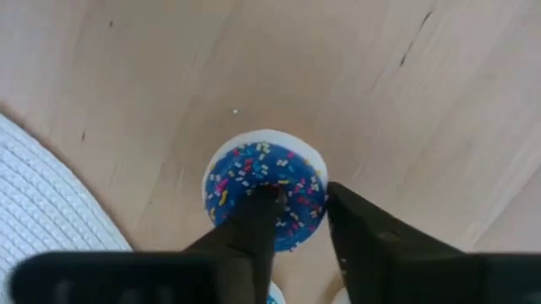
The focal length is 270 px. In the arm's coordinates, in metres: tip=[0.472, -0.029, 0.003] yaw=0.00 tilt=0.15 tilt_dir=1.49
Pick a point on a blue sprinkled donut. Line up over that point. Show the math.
Blue sprinkled donut: pixel (264, 164)
Going straight down, the gripper lands at: (295, 198)
Gap right in the image ≈ -0.012 m
Gap up in the image ≈ 0.017 m
Image right, in the arm's axes = (cos(yaw), sin(yaw)) = (cos(0.00), sin(0.00)) = (1.000, 0.000)
Image up, in the arm's axes = (-sin(yaw), cos(yaw)) = (0.000, 1.000)
Move = gap right × image right + gap up × image up = -0.012 × (1.000, 0.000) + 0.017 × (0.000, 1.000) = (-0.012, 0.017) m
Target = tip + move = (0.472, -0.029) + (-0.012, 0.017) = (0.460, -0.012) m
Distance to move = √((-0.012)² + 0.017²) = 0.021 m
Already lined up (within 0.02 m)? 0.021 ≥ 0.02, so no
